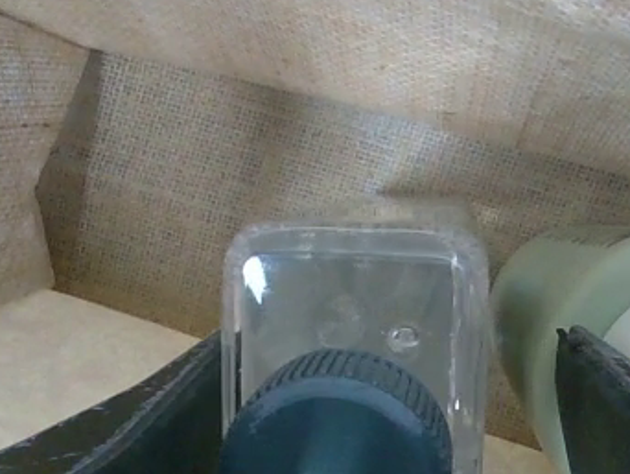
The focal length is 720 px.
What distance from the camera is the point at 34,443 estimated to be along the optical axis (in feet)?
0.305

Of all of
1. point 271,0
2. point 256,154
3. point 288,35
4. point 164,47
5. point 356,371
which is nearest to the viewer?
point 356,371

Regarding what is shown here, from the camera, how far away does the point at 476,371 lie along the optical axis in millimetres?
118

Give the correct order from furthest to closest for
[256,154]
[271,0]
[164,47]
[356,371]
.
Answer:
[256,154] → [164,47] → [271,0] → [356,371]

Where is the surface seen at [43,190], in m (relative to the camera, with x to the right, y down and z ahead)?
(-0.110, -0.018, 0.312)

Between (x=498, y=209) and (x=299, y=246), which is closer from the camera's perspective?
(x=299, y=246)

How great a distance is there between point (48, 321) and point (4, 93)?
3.12 inches

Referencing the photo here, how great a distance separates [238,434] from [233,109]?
0.663 feet

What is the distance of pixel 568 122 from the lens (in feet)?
0.673

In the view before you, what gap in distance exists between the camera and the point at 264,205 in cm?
28.9

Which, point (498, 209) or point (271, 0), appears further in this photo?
point (498, 209)

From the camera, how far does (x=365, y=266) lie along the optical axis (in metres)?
0.119

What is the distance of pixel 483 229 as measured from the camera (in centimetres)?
27.1

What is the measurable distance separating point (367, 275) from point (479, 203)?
6.40 inches

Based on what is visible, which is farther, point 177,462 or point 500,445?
point 500,445

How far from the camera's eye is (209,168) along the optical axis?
0.964ft

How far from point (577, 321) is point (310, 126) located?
15.9cm

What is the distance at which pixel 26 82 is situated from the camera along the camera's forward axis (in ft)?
0.819

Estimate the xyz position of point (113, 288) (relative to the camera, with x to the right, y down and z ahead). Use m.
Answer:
(-0.082, 0.022, 0.308)

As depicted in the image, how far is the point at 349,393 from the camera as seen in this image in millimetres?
100

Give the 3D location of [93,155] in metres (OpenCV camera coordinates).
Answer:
(-0.088, -0.032, 0.306)

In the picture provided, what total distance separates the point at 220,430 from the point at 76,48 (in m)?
0.192
